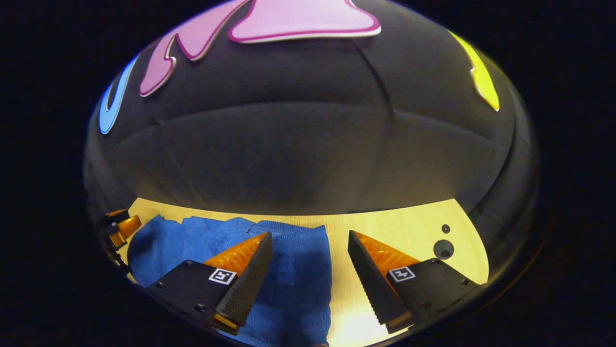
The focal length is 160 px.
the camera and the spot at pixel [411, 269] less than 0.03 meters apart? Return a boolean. False
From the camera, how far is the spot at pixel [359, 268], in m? 0.102 meters, roughly.
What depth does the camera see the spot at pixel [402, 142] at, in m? Estimated at 0.173 meters.
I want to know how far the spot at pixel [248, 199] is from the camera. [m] The depth is 0.257 meters.
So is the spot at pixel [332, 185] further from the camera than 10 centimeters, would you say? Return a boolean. True
